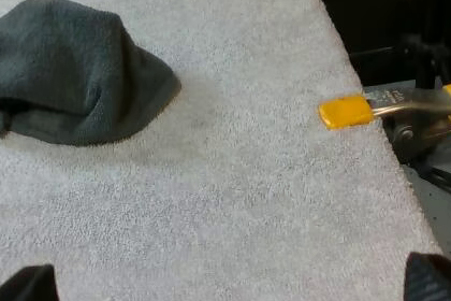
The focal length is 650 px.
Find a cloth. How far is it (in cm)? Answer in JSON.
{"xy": [228, 247], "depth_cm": 38.8}
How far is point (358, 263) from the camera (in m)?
0.371
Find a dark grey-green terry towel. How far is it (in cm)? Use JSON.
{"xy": [54, 72], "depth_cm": 46.1}
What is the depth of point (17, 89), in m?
0.458
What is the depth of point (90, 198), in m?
0.427
